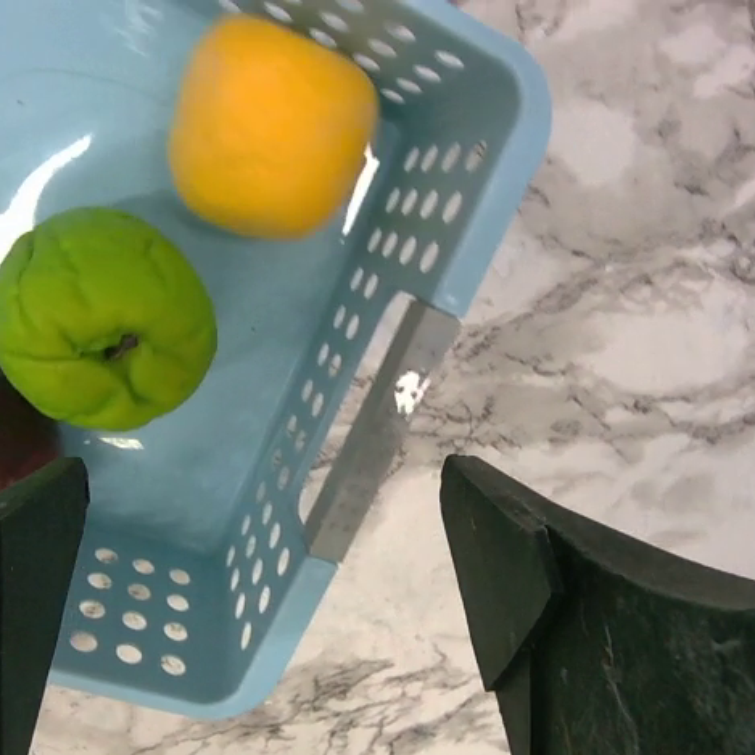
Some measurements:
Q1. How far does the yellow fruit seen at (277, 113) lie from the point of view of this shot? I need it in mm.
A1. Depth: 169 millimetres.

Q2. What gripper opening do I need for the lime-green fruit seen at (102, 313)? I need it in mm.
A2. 61 millimetres wide.

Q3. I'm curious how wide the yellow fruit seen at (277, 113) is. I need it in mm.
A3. Just about 55 millimetres.

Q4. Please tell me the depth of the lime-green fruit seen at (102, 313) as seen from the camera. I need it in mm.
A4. The depth is 172 millimetres.

